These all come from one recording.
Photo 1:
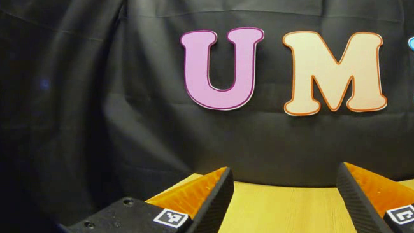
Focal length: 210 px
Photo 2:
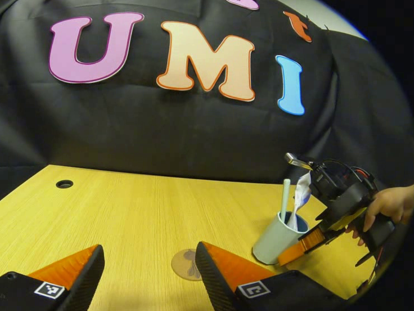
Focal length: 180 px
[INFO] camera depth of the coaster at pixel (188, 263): 0.252 meters
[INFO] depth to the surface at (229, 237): 0.349 meters
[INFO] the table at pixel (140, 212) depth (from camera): 0.374 meters
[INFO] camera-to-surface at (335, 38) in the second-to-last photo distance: 0.496 meters
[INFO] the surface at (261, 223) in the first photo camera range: 0.477 meters
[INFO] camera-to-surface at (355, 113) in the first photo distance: 0.511 meters
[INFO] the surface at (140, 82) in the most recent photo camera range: 0.467 meters
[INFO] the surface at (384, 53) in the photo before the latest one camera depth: 0.432 meters
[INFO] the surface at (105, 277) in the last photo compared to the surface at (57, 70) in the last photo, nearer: the surface at (105, 277) in the last photo
